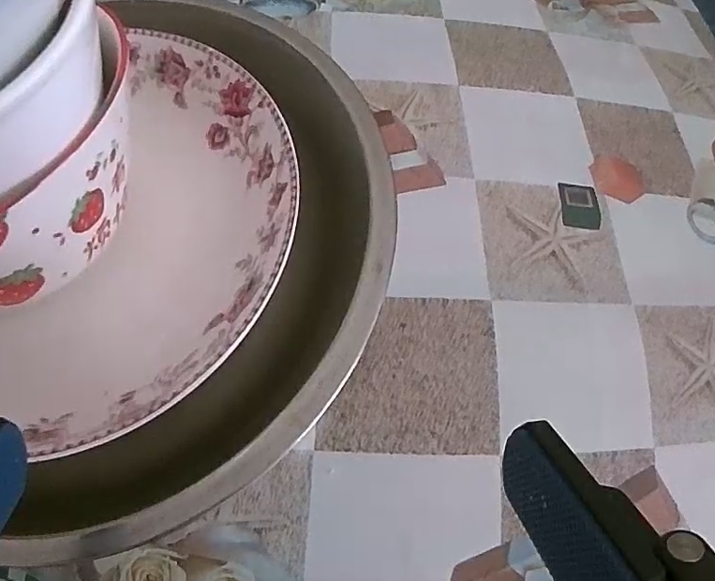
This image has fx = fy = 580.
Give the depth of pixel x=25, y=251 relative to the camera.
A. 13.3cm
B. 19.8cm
A
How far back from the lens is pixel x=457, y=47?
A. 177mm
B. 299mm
B
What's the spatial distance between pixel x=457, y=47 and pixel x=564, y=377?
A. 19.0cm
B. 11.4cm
A
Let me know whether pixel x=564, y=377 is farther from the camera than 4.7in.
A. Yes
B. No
A
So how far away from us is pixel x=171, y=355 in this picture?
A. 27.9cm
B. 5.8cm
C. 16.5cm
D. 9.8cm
C
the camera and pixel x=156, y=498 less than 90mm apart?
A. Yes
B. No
B
